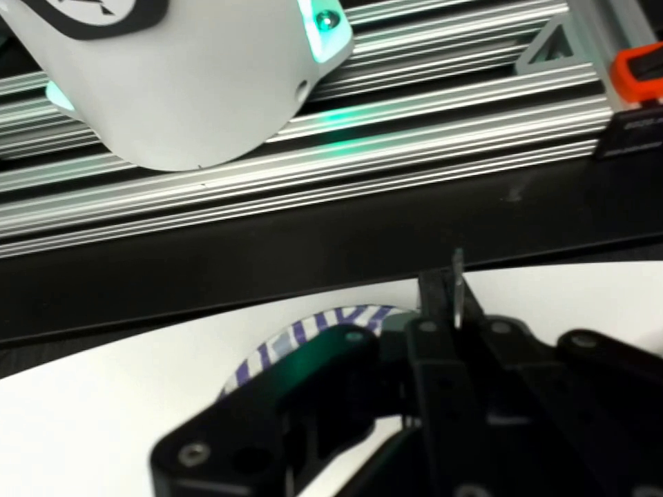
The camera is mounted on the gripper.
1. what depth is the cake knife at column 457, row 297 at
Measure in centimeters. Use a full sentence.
The distance between the lens and the cake knife at column 457, row 297 is 14.6 centimetres.
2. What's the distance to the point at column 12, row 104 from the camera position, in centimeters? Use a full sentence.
Measured from the camera, the point at column 12, row 104 is 32.3 centimetres away.
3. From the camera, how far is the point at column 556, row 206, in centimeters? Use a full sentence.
The camera sees the point at column 556, row 206 at a depth of 27.8 centimetres.
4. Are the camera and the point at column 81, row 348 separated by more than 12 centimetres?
yes
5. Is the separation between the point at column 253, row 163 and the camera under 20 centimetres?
no
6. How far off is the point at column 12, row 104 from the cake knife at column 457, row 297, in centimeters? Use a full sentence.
The Euclidean distance from the cake knife at column 457, row 297 to the point at column 12, row 104 measures 31.3 centimetres.
